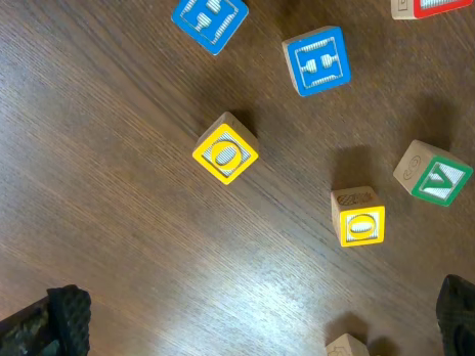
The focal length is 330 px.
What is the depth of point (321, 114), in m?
0.226
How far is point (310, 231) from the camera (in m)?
0.267
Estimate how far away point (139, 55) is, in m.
0.209
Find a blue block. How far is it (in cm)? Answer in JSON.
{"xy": [315, 50], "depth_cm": 18.0}
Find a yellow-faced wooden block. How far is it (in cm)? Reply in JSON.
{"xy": [356, 205], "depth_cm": 22.7}
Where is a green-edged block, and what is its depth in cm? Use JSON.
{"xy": [447, 174], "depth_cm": 21.1}
